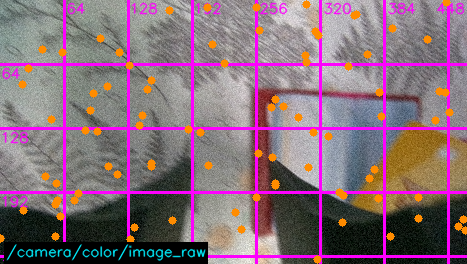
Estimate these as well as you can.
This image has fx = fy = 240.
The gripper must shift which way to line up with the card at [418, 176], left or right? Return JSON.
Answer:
{"result": "right"}
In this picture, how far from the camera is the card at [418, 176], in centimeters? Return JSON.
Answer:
{"result_cm": 15}
